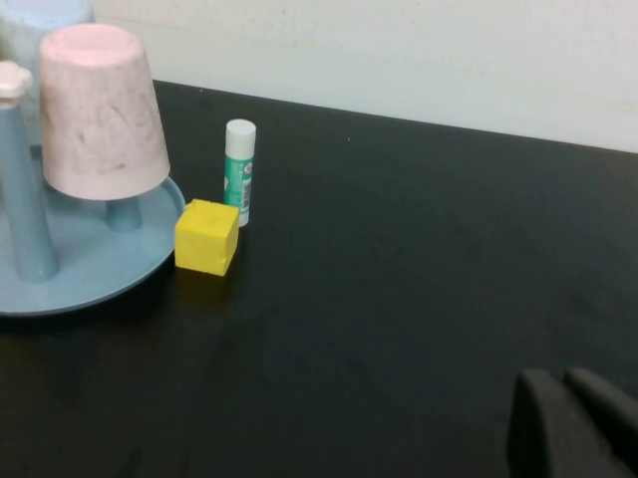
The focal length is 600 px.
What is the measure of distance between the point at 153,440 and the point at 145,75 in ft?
0.61

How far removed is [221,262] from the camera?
0.38m

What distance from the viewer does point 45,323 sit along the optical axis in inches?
13.41

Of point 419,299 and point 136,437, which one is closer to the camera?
point 136,437

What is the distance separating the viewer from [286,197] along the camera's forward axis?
1.512ft

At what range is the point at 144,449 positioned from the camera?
0.963ft

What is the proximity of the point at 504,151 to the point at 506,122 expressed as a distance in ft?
0.14

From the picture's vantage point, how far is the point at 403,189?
491 mm

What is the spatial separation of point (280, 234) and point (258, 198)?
0.04 meters

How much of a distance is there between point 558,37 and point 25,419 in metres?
0.50

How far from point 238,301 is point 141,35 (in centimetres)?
30.8

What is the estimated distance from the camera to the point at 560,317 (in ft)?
1.33

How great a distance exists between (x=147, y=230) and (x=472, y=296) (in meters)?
0.22

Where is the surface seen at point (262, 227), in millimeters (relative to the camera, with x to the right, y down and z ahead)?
(-35, -13, 430)

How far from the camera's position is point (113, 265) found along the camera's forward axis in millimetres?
377

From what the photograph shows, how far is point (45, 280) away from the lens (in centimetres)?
35.9

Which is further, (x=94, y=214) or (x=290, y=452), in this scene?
(x=94, y=214)

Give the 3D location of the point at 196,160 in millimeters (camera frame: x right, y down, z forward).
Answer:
(-91, -68, 480)

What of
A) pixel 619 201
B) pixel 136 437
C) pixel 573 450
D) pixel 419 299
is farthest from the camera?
pixel 619 201

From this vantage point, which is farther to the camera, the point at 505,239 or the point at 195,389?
the point at 505,239

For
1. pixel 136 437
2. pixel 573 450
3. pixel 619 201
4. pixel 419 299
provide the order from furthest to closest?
pixel 619 201 → pixel 419 299 → pixel 136 437 → pixel 573 450

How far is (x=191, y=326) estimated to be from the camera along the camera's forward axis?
35.4cm

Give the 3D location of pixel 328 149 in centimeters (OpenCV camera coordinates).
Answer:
(1.5, -8.3, 51.9)
